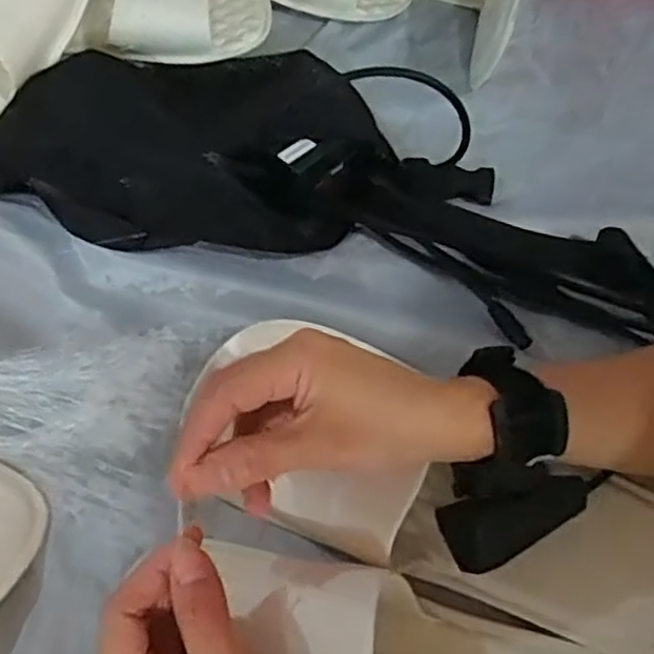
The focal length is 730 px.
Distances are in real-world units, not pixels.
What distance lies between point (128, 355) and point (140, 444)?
2.00 inches

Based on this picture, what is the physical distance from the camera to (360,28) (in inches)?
22.98

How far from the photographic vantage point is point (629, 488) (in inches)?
15.71

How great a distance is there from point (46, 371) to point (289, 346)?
18.3cm

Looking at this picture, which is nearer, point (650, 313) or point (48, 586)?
point (48, 586)

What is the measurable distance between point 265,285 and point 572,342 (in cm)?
19.1

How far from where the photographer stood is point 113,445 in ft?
1.331

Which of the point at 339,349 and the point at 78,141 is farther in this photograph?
the point at 78,141

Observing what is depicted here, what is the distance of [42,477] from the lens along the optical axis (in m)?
0.403

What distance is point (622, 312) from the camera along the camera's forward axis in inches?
17.77

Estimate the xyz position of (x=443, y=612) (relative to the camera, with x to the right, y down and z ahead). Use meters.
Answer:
(0.056, 0.136, 0.369)

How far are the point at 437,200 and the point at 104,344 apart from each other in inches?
9.11

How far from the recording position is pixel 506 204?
19.45 inches

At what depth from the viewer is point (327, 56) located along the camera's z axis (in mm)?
574

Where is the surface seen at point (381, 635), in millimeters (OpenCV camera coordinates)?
(25, 146, 365)

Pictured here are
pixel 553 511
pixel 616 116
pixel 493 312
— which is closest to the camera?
pixel 553 511

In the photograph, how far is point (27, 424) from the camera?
0.410 metres

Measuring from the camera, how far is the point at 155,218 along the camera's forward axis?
0.465 meters

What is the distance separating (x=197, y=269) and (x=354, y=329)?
11.1 centimetres

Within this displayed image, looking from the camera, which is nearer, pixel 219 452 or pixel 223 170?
pixel 219 452

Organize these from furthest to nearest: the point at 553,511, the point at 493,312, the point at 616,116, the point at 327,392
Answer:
the point at 616,116, the point at 493,312, the point at 553,511, the point at 327,392

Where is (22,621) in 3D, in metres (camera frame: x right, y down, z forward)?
(-0.154, 0.147, 0.380)

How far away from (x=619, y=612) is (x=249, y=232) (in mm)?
288
